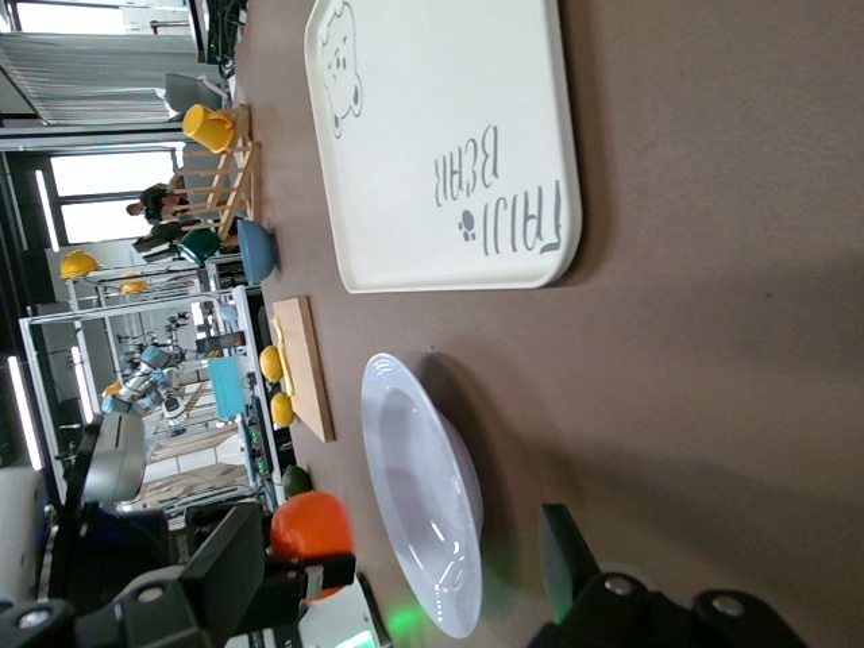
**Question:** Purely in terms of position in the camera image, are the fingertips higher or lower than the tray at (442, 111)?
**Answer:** Lower

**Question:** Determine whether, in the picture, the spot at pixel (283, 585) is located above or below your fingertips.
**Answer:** Below

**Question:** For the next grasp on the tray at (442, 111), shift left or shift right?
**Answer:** Right

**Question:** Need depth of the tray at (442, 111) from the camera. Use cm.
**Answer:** ~31.8 centimetres

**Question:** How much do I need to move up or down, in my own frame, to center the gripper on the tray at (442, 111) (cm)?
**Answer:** 17.2 centimetres up

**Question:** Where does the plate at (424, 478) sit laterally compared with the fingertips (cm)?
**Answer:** 0.4 centimetres right

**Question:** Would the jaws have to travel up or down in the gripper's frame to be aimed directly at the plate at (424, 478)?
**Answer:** Down

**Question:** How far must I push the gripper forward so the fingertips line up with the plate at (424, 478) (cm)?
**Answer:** ~27.5 centimetres

